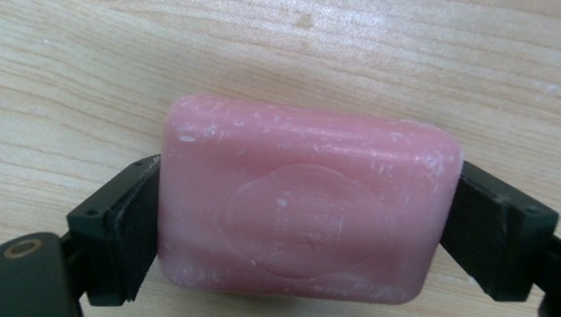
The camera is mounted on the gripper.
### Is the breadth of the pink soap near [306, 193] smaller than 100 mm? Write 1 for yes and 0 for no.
1

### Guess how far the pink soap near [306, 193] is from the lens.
6.6 cm

